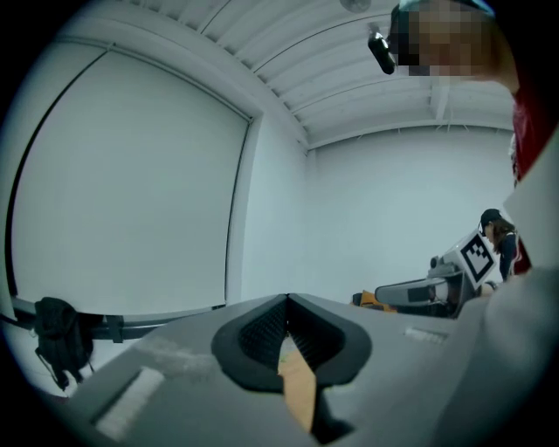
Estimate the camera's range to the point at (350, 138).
1.62 m

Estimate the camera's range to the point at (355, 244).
1.44 m

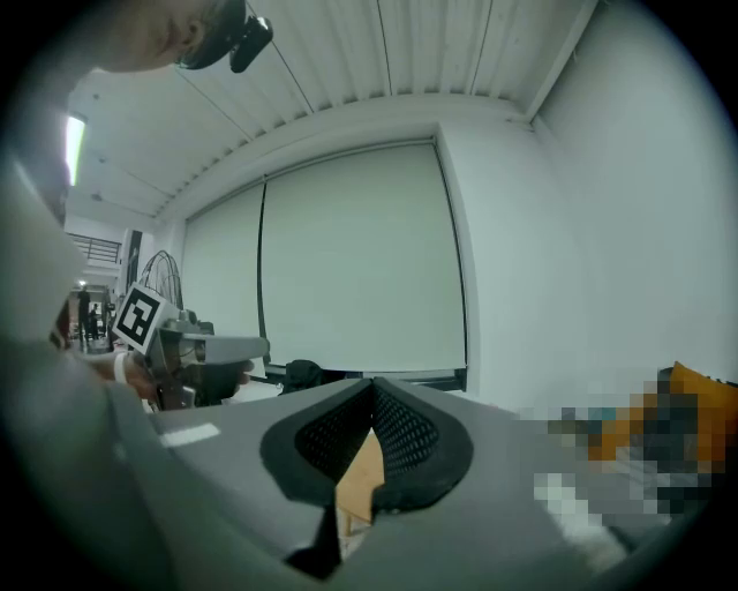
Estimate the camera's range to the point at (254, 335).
1.47 m

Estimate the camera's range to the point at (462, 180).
1.01 m

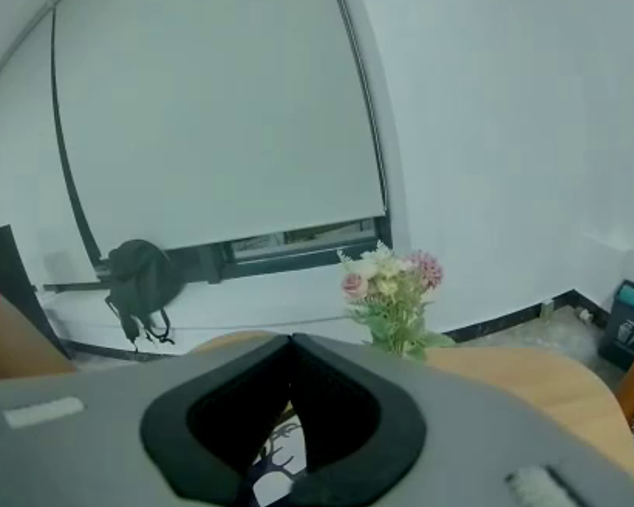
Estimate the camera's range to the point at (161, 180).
0.93 m

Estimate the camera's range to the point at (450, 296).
0.91 m

